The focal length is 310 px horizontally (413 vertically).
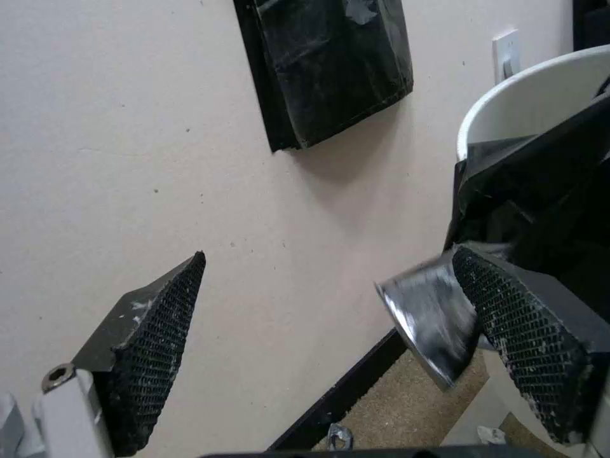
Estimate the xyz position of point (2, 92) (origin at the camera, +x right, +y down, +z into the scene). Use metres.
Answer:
(-0.326, -0.113, 0.327)

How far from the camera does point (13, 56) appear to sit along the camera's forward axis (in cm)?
32.7

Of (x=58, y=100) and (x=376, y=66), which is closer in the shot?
(x=58, y=100)

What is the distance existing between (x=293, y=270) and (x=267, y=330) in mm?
87

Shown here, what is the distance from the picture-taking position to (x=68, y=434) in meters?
0.062

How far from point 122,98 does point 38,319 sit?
0.226 m

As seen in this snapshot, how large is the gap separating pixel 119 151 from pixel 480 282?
1.366 ft

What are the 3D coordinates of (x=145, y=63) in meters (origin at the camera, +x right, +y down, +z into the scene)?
(-0.203, -0.161, 0.387)

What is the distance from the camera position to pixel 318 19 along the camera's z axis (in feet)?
1.400

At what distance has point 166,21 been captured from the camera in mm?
391

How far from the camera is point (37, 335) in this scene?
369 mm

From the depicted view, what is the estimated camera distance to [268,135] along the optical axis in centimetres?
47.8

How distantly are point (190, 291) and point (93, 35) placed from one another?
0.374 m

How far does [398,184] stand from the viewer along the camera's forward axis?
24.48 inches

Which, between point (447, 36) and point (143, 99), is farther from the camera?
point (447, 36)

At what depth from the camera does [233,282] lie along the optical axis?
0.480 metres

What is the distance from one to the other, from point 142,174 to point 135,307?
361 millimetres

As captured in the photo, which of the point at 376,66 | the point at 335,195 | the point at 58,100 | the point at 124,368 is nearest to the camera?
the point at 124,368

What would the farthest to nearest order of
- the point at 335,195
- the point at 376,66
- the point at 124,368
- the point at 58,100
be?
the point at 335,195 → the point at 376,66 → the point at 58,100 → the point at 124,368

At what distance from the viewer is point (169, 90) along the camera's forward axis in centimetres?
40.4

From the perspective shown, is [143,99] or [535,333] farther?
[143,99]

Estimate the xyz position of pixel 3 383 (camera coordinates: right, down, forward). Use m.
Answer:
(-0.358, 0.133, 0.360)

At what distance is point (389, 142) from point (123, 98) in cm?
44.4
